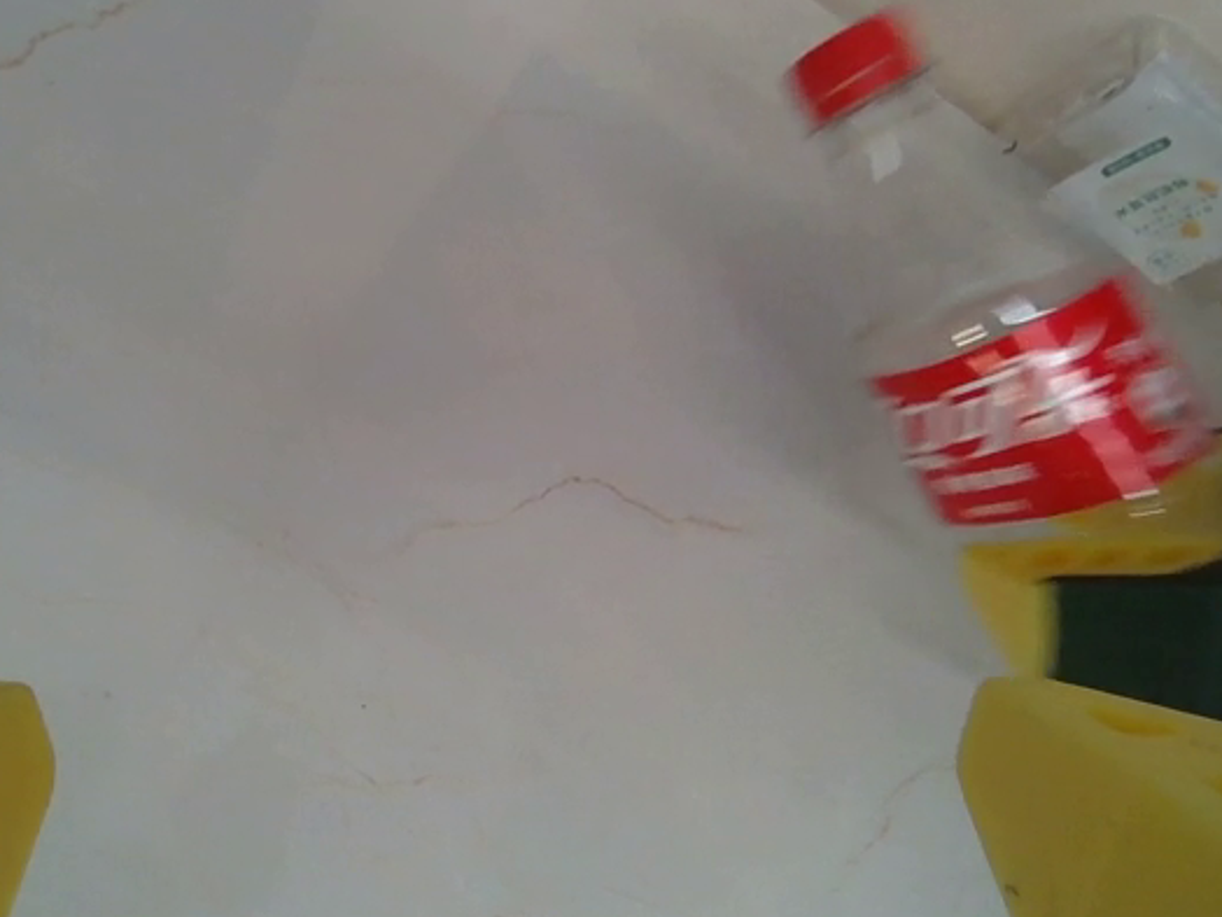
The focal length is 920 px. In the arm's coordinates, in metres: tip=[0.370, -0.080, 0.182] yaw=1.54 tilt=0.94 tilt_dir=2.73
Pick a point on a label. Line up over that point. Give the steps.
Label: at (1064, 416)
Going straight down, the gripper lands at: (215, 756)
Offset right in the image ~ 0.168 m
Offset up in the image ~ 0.072 m
Image right, in the arm's axes = (cos(yaw), sin(yaw)) = (cos(1.54), sin(1.54)) = (0.031, 1.000)
Image up, in the arm's axes = (-sin(yaw), cos(yaw)) = (-1.000, 0.031)
Move = offset right * image right + offset up * image up = 0.168 * (0.031, 1.000) + 0.072 * (-1.000, 0.031) = (-0.067, 0.170) m
Goal = tip + move = (0.370, -0.080) + (-0.067, 0.170) = (0.303, 0.090) m
Distance to move = sqrt((-0.067)**2 + 0.170**2) = 0.183 m
Lined up before moving (within 0.02 m)? 0.183 >= 0.02, so no
